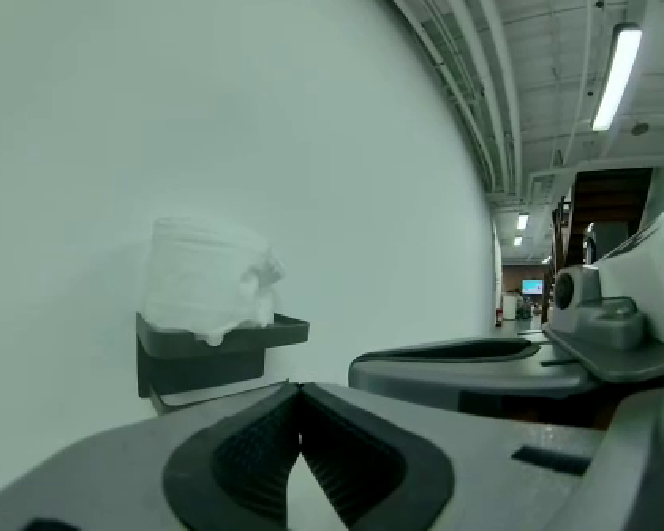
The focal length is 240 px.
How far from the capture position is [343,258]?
0.482 m

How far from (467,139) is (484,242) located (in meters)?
1.223

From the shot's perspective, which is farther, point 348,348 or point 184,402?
point 348,348

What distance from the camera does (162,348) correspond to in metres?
0.146

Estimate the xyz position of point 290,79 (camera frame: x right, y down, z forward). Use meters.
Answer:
(-0.068, -0.352, 0.380)

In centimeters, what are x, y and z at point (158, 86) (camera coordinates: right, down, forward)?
(-20.6, -22.8, 20.7)

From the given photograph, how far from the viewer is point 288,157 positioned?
1.224 ft

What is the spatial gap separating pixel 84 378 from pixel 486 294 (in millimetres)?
3586

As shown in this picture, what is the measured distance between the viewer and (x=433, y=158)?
1086mm

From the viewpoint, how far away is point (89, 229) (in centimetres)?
16.3

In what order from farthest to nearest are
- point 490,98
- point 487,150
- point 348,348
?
1. point 487,150
2. point 490,98
3. point 348,348

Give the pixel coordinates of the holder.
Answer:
(217, 354)

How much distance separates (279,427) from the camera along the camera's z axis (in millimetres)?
81

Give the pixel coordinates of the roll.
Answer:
[206,282]

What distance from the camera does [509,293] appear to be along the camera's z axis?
19.774 ft

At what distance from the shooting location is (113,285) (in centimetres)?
18.1

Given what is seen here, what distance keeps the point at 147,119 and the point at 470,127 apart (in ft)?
8.922

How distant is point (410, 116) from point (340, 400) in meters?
1.081
